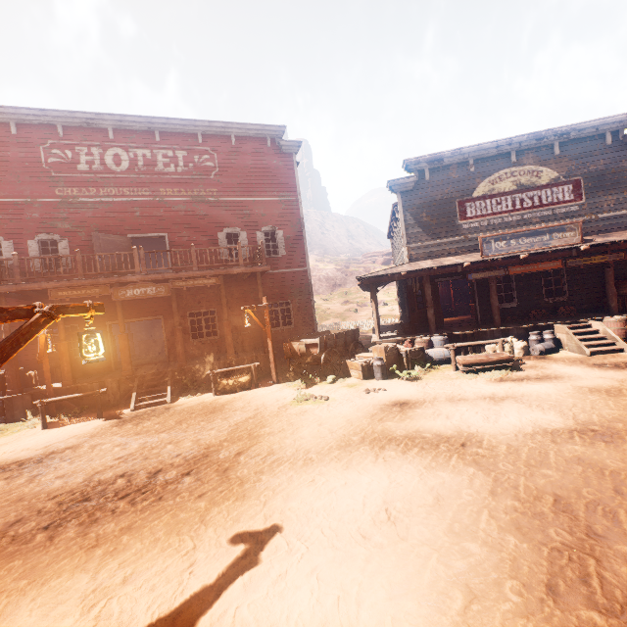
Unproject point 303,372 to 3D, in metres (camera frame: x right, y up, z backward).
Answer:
(-0.43, -2.48, -13.12)

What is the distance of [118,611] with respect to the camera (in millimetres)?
3016

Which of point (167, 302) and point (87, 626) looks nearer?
point (87, 626)

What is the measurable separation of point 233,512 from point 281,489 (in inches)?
30.1

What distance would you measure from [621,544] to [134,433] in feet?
30.8

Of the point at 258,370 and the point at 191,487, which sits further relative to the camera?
the point at 258,370

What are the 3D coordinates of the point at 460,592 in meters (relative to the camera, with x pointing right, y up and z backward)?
(1.31, -2.47, -2.78)

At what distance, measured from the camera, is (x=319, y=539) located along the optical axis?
3645 mm

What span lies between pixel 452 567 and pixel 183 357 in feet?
39.6

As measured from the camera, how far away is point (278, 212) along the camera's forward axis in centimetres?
1738

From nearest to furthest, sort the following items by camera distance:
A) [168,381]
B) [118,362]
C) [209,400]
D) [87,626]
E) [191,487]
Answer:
[87,626]
[191,487]
[209,400]
[168,381]
[118,362]

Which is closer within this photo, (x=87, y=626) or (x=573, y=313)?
(x=87, y=626)

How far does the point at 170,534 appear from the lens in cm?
406

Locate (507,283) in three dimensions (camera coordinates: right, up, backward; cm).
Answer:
(870, 134, -1402)

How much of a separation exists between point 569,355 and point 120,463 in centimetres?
1357

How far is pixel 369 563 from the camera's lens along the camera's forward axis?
10.5 feet

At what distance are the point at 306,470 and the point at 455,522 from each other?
7.89 feet

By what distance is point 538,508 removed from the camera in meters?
3.69

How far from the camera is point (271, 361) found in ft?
39.5

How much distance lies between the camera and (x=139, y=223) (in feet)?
49.7

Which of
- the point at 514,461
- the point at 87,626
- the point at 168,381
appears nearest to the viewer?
the point at 87,626

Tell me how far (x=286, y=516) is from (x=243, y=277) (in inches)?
522

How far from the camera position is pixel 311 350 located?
12023 millimetres
